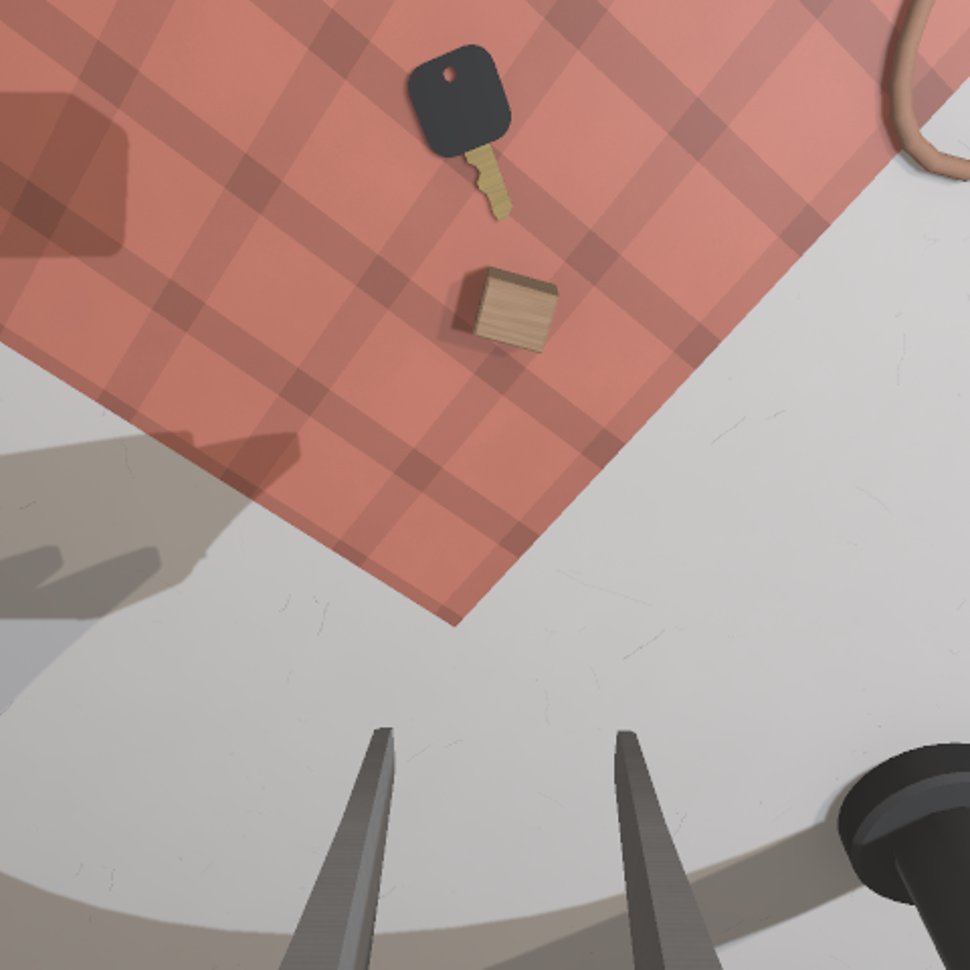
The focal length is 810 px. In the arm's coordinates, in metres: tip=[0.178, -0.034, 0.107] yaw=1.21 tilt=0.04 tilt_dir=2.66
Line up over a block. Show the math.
Block: at (516, 310)
Where the gripper would land: (507, 358)
Offset right in the picture ≈ 0.003 m
Offset up in the picture ≈ 0.023 m
Picture right, in the arm's axes = (cos(yaw), sin(yaw)) = (cos(1.21), sin(1.21)) = (0.353, 0.936)
Picture up, in the arm's axes = (-sin(yaw), cos(yaw)) = (-0.936, 0.353)
Move = offset right * picture right + offset up * picture up = 0.003 * (0.353, 0.936) + 0.023 * (-0.936, 0.353) = (-0.020, 0.011) m
New position = tip + move = (0.178, -0.034) + (-0.020, 0.011) = (0.158, -0.023) m
Length of the move = sqrt((-0.020)^2 + 0.011^2) = 0.023 m
Lined up before moving (within 0.02 m)? 0.023 >= 0.02, so no
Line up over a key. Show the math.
Key: at (465, 114)
Where the gripper would land: (507, 358)
Offset right in the picture ≈ -0.013 m
Offset up in the picture ≈ 0.080 m
Picture right, in the arm's axes = (cos(yaw), sin(yaw)) = (cos(1.21), sin(1.21)) = (0.353, 0.936)
Picture up, in the arm's axes = (-sin(yaw), cos(yaw)) = (-0.936, 0.353)
Move = offset right * picture right + offset up * picture up = -0.013 * (0.353, 0.936) + 0.080 * (-0.936, 0.353) = (-0.079, 0.016) m
New position = tip + move = (0.178, -0.034) + (-0.079, 0.016) = (0.099, -0.018) m
Length of the move = sqrt((-0.079)^2 + 0.016^2) = 0.081 m
Lined up before moving (within 0.02 m)? 0.081 >= 0.02, so no
